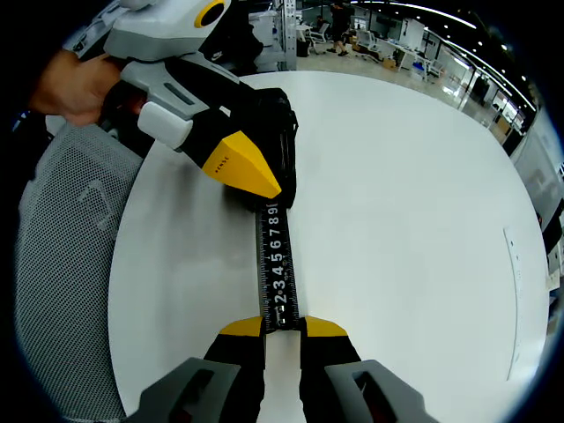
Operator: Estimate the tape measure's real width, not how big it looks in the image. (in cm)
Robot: Around 2.2 cm.
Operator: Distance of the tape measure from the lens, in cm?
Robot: Around 11.5 cm.
